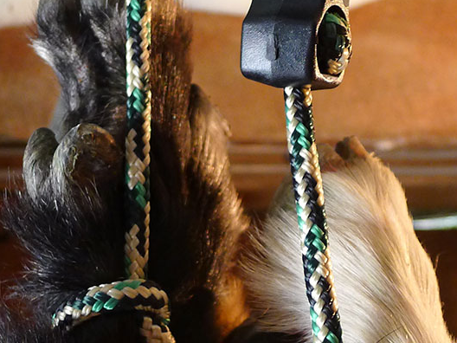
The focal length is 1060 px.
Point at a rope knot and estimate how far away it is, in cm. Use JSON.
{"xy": [125, 302], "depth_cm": 28.5}
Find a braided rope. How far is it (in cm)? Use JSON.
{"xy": [316, 249], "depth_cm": 26.8}
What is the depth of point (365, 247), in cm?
30.3
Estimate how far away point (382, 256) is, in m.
0.303
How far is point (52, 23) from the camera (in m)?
0.319
